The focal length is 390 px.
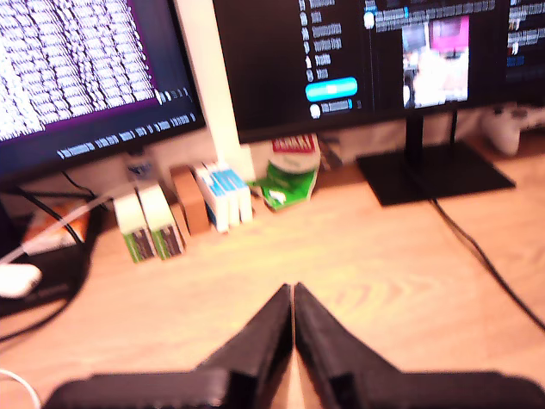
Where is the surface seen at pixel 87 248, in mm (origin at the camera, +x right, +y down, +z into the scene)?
(-251, 60, 538)

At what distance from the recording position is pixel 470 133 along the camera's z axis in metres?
0.682

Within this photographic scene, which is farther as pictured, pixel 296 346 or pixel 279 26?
pixel 279 26

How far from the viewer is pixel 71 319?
16.90 inches

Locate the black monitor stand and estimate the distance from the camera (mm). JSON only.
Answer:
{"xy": [436, 170], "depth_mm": 599}

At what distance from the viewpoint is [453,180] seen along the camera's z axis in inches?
22.12

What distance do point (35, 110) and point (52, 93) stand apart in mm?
26

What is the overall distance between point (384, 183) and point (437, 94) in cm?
14.5

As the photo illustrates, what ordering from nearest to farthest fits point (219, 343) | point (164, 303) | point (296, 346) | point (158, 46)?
point (296, 346)
point (219, 343)
point (164, 303)
point (158, 46)

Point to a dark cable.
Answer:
(487, 264)

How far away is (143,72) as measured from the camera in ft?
1.652

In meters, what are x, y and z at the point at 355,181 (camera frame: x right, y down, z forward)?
(0.132, -0.037, 0.619)

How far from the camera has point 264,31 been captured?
46.9cm

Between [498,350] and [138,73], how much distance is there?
0.491 meters

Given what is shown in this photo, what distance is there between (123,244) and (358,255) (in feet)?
1.072

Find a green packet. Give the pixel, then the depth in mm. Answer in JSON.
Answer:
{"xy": [291, 183], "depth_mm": 609}

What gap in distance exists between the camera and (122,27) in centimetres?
47.6

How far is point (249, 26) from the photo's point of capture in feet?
1.531

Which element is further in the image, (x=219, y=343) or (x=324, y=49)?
(x=324, y=49)

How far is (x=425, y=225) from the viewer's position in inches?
19.02
